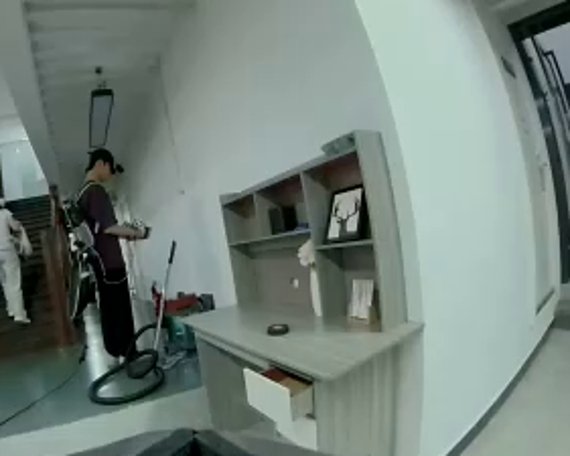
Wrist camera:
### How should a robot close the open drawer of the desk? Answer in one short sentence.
Push gently and squarely on the middle of its white front, after checking that nothing inside sticks up in the way.

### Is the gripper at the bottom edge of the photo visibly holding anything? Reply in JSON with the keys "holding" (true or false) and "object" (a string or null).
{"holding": false, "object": null}

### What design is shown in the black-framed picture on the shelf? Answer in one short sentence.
It shows a dark deer head with antlers on a pale background.

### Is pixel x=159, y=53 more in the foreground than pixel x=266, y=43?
no

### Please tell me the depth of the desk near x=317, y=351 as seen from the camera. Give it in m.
0.82 metres

